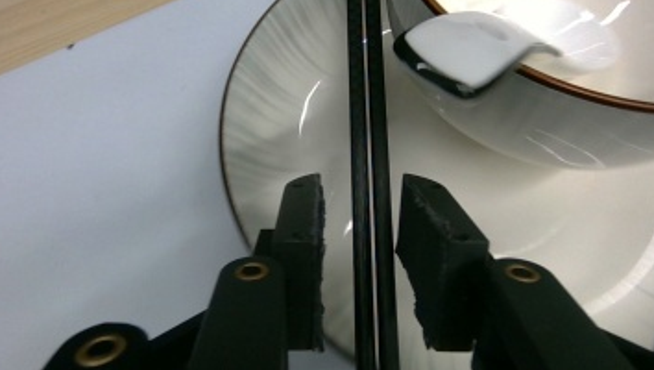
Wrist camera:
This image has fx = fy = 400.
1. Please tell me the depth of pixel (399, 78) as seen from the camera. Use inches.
about 6.5 inches
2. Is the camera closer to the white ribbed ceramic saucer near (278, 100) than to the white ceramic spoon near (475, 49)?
no
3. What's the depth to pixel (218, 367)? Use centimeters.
about 5.0 centimeters
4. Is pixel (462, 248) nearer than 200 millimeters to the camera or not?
yes
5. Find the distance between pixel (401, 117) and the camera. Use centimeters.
about 15.9 centimeters
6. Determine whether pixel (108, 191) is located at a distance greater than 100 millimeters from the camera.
yes
